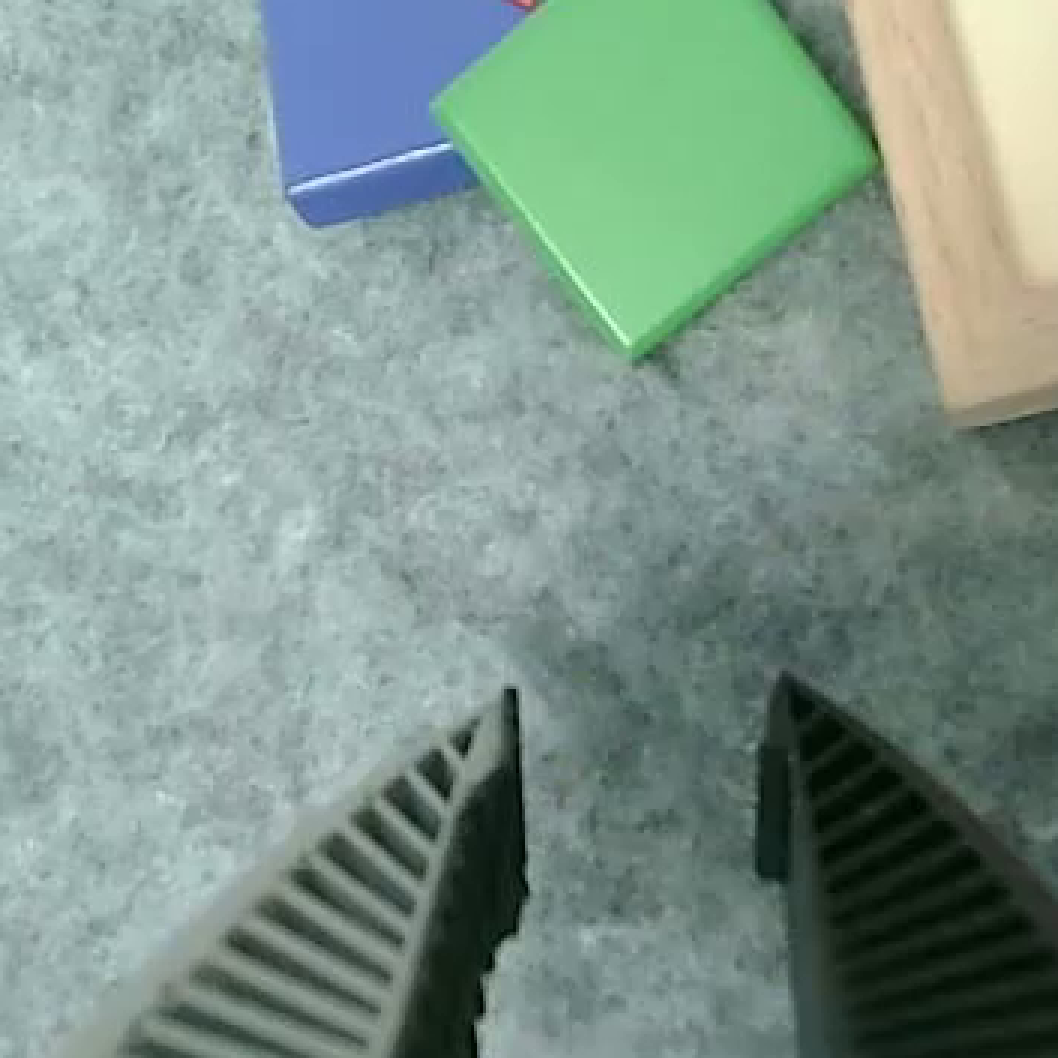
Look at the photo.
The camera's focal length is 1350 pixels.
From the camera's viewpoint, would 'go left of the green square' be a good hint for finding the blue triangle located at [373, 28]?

yes

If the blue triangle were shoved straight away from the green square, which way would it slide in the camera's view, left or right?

left

